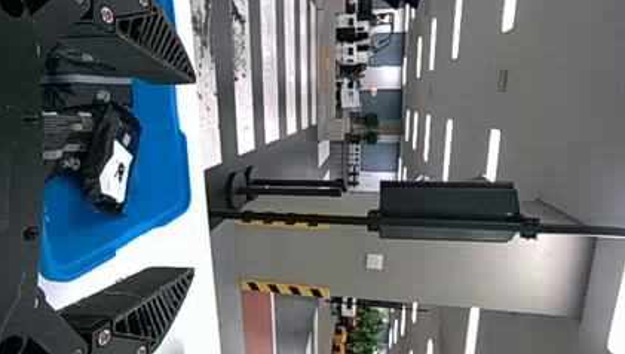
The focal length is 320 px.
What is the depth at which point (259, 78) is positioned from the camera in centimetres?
318.8

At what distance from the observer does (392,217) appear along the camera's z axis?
5.661ft

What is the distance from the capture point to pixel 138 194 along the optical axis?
1.571ft

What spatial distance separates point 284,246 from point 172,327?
2.125 meters

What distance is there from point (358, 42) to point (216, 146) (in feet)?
27.128

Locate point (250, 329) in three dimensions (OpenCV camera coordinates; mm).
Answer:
(-616, 1505, 3161)

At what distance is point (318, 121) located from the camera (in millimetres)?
6905

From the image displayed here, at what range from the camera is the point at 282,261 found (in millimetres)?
2729

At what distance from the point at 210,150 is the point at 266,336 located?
244.2cm

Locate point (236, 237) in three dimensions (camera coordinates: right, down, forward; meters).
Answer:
(-0.651, 0.517, 2.758)

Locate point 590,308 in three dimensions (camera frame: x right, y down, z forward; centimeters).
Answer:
(201.5, 95.6, 232.1)

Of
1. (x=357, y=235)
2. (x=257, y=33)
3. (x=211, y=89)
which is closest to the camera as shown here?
(x=211, y=89)

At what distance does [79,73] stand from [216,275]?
2.272m

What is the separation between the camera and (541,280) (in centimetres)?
238.6

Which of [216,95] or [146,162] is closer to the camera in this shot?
[146,162]

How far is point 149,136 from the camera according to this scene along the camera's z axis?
0.469 metres

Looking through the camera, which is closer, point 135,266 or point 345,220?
point 135,266

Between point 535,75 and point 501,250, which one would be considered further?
point 535,75

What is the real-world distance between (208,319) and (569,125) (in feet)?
10.184

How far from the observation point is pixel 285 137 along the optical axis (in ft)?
13.920

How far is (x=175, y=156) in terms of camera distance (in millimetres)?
478

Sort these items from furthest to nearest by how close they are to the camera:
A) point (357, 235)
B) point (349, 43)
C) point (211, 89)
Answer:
point (349, 43) > point (357, 235) > point (211, 89)

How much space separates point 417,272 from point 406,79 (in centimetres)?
958.4
